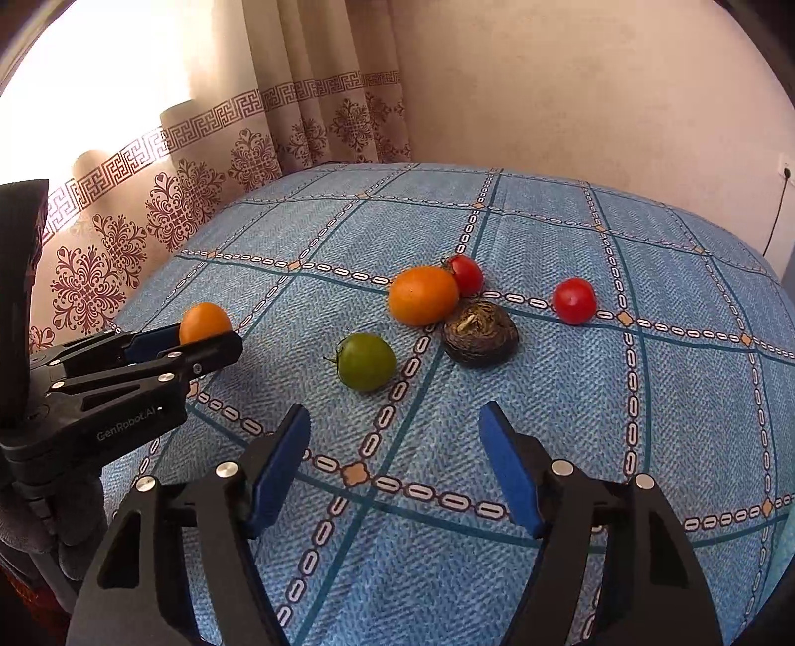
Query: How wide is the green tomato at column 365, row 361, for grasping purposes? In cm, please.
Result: 3.1 centimetres
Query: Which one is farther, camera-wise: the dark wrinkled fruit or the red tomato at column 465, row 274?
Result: The red tomato
